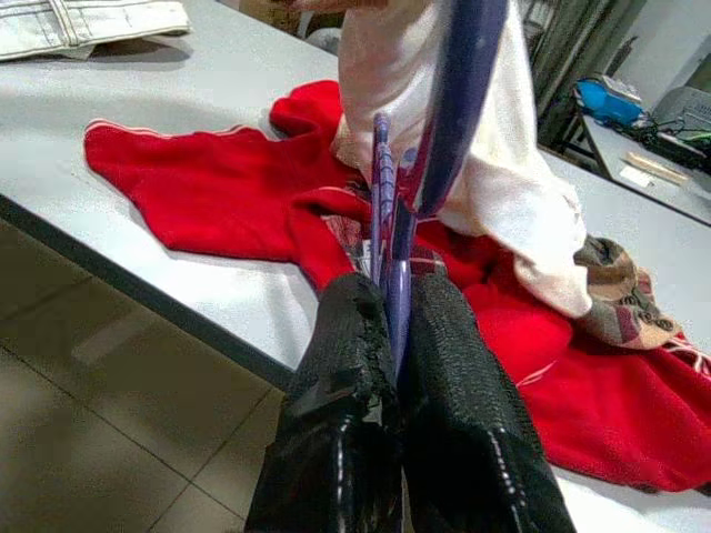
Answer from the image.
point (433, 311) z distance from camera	7.4 cm
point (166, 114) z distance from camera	37.8 cm
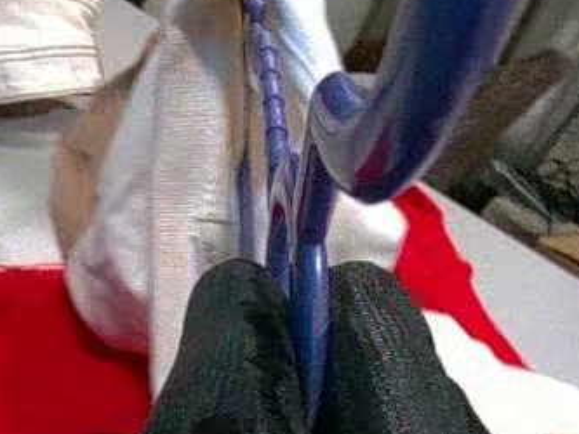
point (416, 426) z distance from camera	6.3 cm
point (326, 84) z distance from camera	6.6 cm
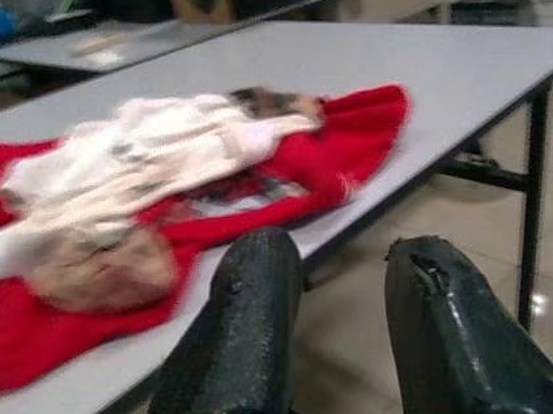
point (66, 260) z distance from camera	33.8 cm
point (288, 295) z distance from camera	7.7 cm
